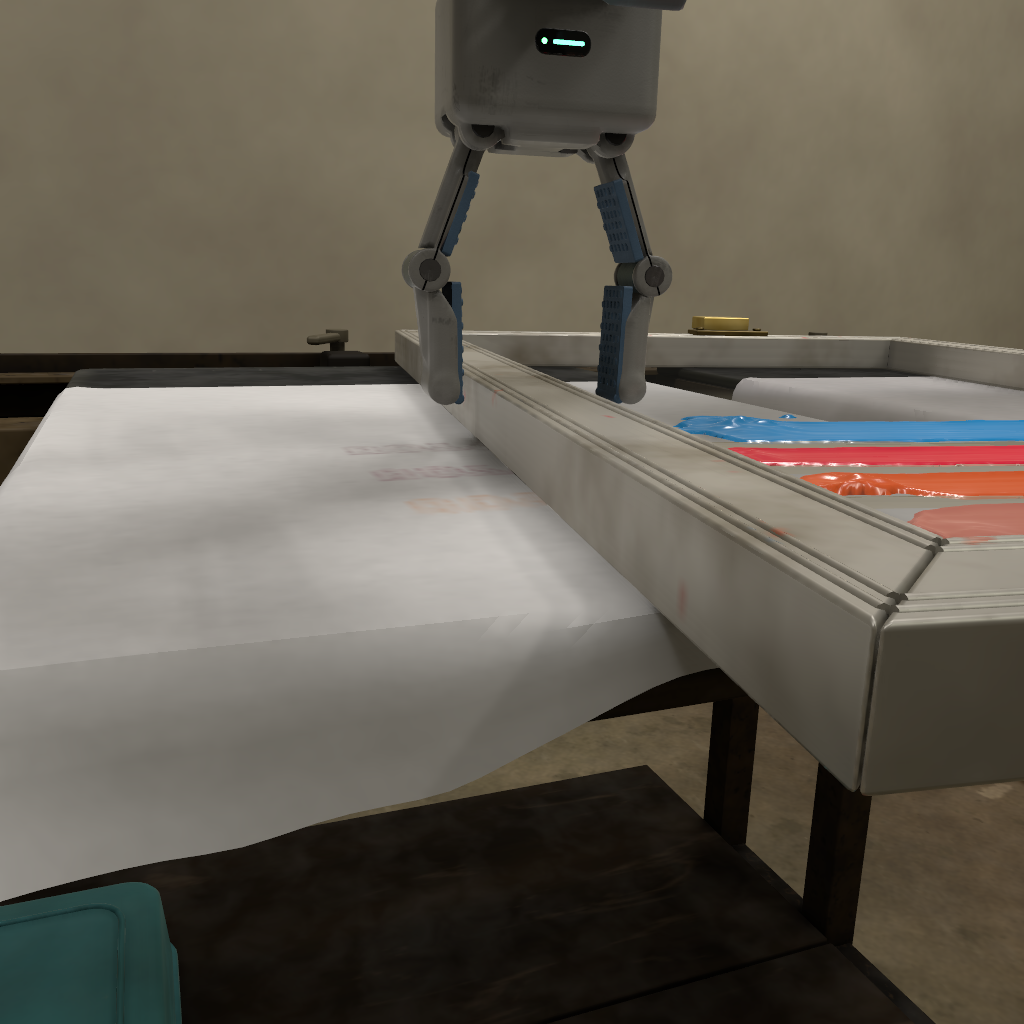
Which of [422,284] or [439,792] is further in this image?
[422,284]

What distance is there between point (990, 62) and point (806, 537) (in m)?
2.600

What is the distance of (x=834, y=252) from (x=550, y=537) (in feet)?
7.210

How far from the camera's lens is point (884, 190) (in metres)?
2.218

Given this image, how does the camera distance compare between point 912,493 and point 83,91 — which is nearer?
point 912,493

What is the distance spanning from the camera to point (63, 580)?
0.640 ft

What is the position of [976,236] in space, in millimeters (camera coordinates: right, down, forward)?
(1169, -693, 2351)

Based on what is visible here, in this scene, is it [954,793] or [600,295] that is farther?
[600,295]

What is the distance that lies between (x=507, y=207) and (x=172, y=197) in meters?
0.641

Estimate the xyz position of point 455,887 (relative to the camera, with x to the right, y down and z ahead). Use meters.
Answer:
(-0.062, 0.410, 1.019)

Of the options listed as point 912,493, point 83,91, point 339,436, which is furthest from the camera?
point 83,91

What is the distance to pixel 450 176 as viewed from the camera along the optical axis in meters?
0.331

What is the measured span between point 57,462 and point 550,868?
2.878 ft

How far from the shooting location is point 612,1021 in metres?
0.840

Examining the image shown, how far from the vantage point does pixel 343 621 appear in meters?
0.174

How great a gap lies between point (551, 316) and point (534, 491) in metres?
1.752

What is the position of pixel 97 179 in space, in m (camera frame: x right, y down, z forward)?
(-0.719, -0.577, 1.620)

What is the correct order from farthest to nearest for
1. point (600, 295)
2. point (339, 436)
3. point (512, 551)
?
point (600, 295) → point (339, 436) → point (512, 551)

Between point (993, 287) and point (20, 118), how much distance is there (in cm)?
223.2

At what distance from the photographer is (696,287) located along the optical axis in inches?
82.50

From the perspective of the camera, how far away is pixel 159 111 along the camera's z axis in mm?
1630

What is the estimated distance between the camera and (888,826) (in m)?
1.516

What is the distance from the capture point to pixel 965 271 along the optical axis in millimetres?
2364
